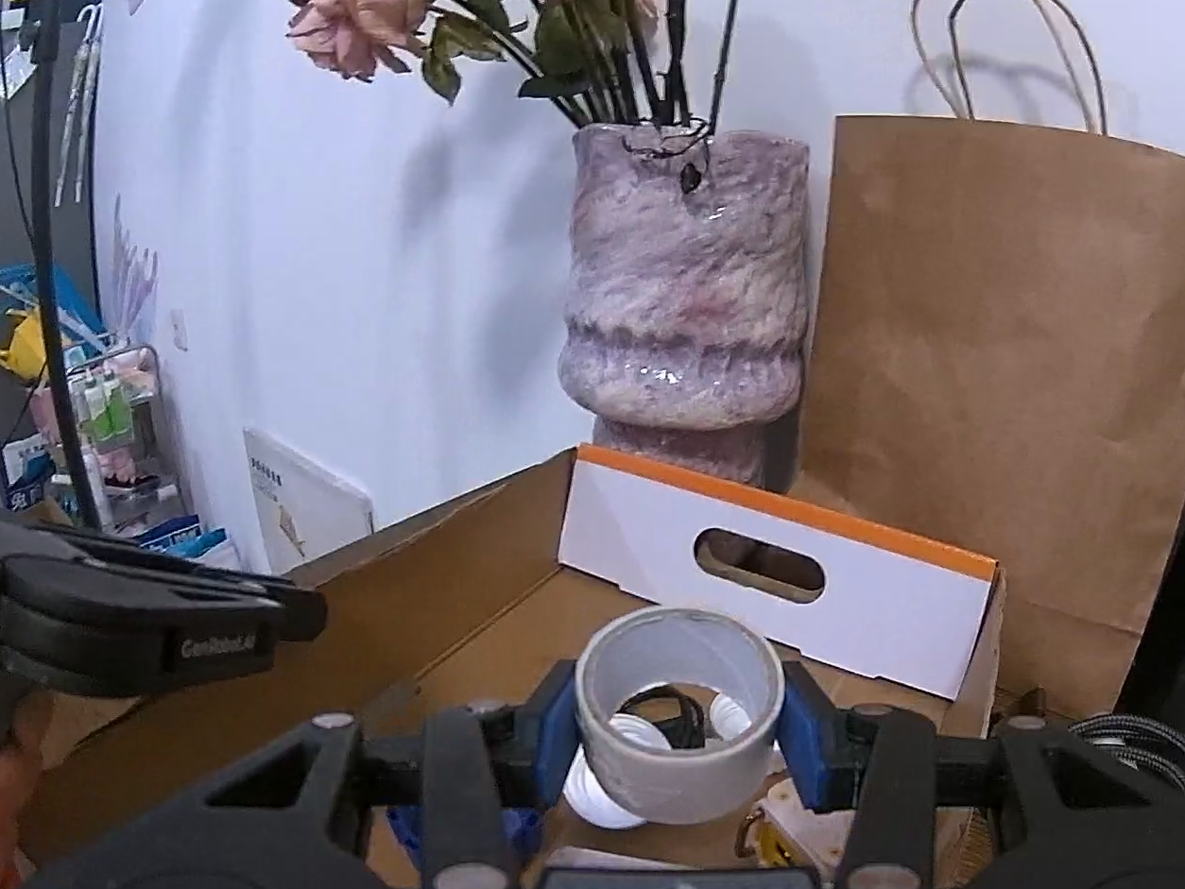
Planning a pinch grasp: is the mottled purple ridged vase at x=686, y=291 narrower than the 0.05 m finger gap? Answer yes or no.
no

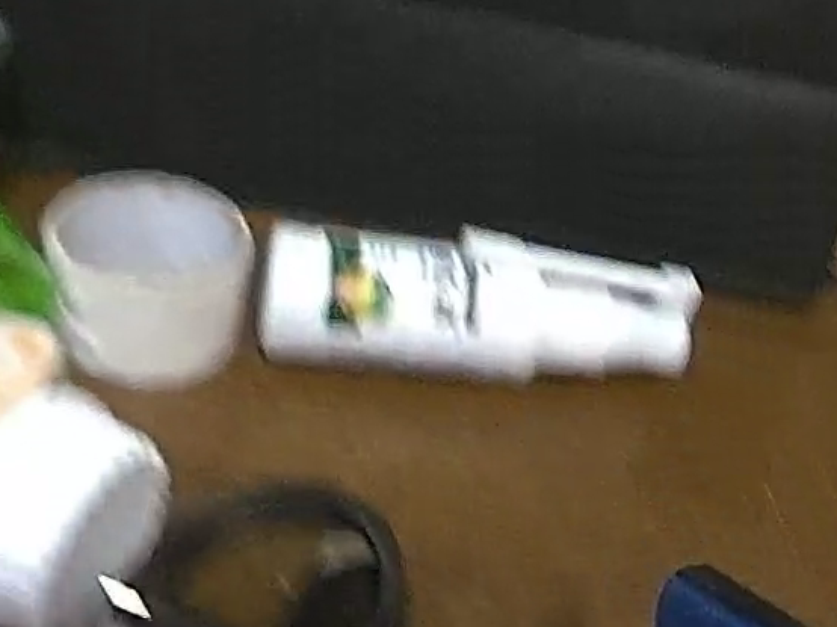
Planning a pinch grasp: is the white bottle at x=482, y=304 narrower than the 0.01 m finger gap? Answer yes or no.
no

